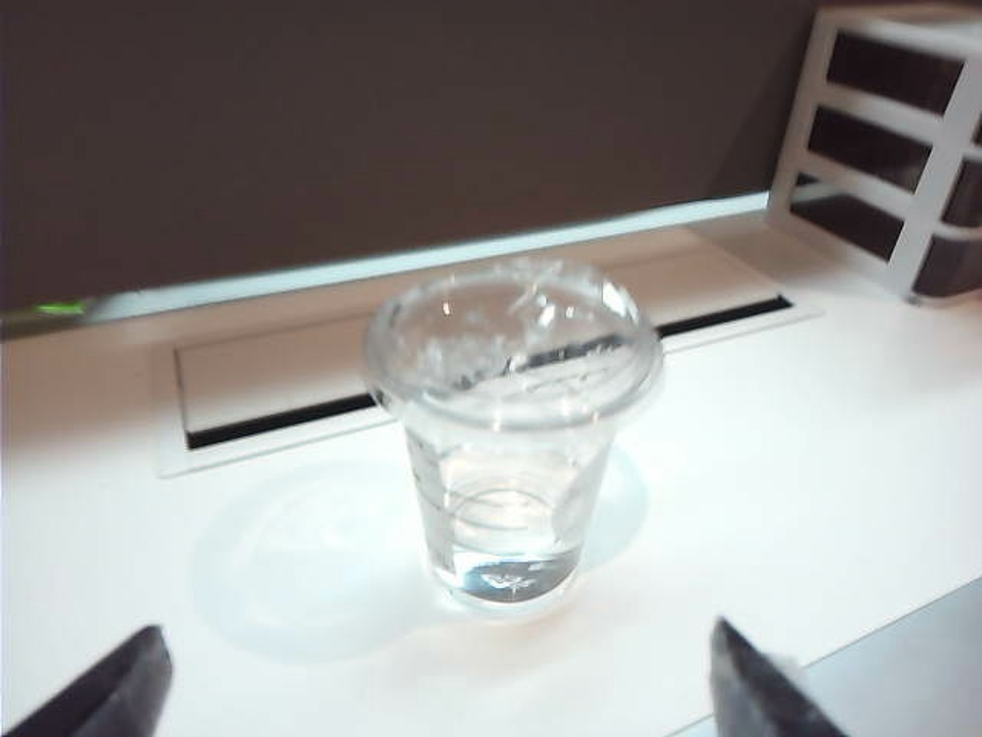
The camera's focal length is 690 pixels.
The forward distance from the fingertips along the tool axis to the coffee cup is 9.7cm.
Relative to the jaws, the side-to-side position of the coffee cup is 1.0cm to the right.
